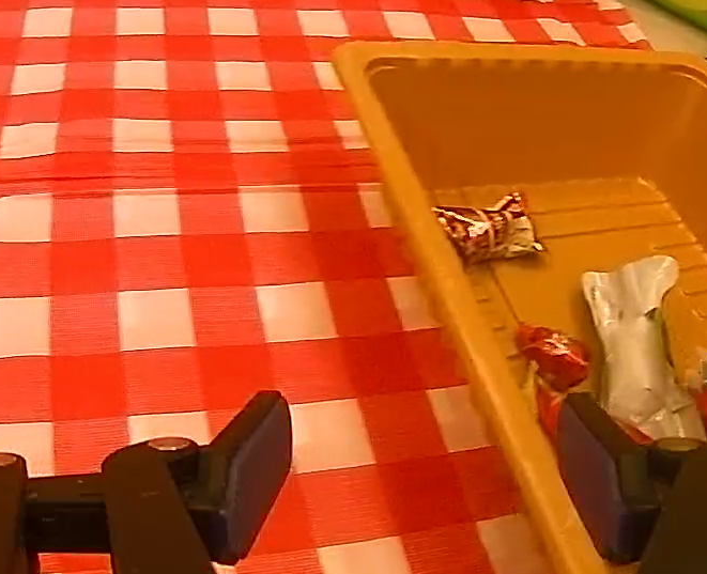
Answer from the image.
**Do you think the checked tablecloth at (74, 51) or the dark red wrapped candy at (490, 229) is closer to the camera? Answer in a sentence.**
The dark red wrapped candy sits closer.

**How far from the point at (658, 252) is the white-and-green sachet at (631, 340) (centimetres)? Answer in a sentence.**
It comes to 9 centimetres.

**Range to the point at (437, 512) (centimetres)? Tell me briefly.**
About 26 centimetres.

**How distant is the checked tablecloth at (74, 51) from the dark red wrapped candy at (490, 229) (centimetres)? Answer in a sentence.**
It comes to 24 centimetres.

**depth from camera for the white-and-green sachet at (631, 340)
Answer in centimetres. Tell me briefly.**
Close to 30 centimetres.

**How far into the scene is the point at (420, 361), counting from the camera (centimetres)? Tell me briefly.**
Depth: 31 centimetres.

